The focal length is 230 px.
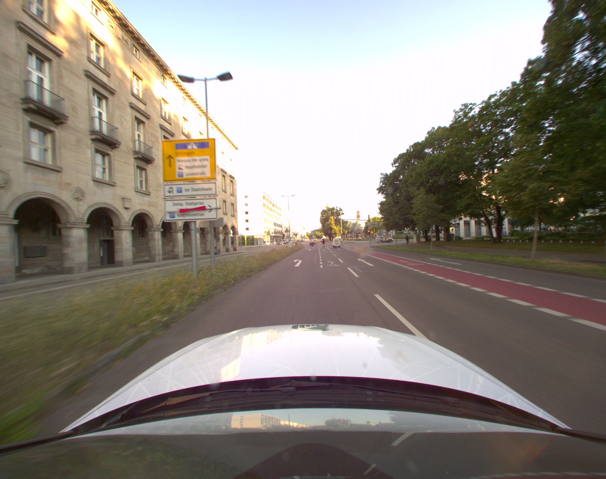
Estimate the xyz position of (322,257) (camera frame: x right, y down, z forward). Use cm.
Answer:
(128, 162, 1911)

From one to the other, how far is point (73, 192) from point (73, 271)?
16.7 ft

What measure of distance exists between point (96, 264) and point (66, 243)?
2867 mm

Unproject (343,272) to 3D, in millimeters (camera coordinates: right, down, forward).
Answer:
(1662, 1555, 10301)

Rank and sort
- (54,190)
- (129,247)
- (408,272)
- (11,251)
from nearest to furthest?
(408,272)
(11,251)
(54,190)
(129,247)

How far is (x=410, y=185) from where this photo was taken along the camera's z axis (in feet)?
88.5

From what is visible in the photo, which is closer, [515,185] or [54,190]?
[515,185]

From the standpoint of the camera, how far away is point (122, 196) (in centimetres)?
1839

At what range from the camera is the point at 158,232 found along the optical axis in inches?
880

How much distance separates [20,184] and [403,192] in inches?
1389

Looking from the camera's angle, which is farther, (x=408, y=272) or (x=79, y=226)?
(x=79, y=226)

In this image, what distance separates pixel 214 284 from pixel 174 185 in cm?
418

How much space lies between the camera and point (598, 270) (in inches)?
335

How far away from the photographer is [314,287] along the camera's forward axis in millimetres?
7321

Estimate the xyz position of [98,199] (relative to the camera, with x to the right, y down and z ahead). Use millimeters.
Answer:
(-15059, -2730, 16334)

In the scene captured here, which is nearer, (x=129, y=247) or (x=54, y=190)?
(x=54, y=190)

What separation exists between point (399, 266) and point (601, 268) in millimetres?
7174

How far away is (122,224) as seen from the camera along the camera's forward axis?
18.3m

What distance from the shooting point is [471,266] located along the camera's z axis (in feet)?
39.0

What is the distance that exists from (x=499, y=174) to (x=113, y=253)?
101 feet

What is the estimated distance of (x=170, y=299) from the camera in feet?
15.6

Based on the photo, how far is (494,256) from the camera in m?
15.4

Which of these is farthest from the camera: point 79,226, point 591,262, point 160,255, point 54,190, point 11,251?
point 160,255
